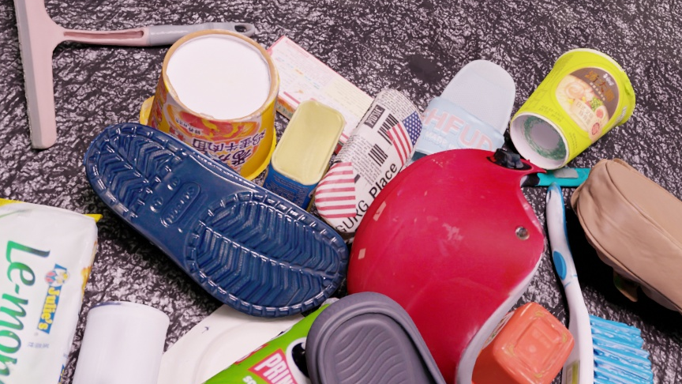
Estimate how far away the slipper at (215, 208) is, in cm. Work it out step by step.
Opposite edges: (86, 150), (335, 292)
True span parallel to the image plane ≈ 26.3 cm
Span in the image = sqrt((335 - 86)^2 + (292 - 150)^2) = 287 px
Focal length ≈ 720 px
Distance = focal length * true span / span in the image = 720 * 26.3 / 287 = 66.0 cm
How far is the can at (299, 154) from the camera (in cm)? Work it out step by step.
Opposite edges: (329, 106), (282, 196)
True span parallel to the image plane ≈ 10.2 cm
Span in the image = sqrt((329 - 282)^2 + (196 - 106)^2) = 102 px
Distance = focal length * true span / span in the image = 720 * 10.2 / 102 = 72.0 cm
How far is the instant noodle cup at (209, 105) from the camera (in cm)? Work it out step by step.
Opposite edges: (158, 78), (275, 140)
True span parallel to the image plane ≈ 13.1 cm
Span in the image = sqrt((275 - 158)^2 + (140 - 78)^2) = 132 px
Distance = focal length * true span / span in the image = 720 * 13.1 / 132 = 71.5 cm
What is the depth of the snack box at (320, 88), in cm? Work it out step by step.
Opposite edges: (267, 48), (362, 116)
True span parallel to the image plane ≈ 13.1 cm
Span in the image = sqrt((362 - 267)^2 + (116 - 48)^2) = 117 px
Distance = focal length * true span / span in the image = 720 * 13.1 / 117 = 80.6 cm
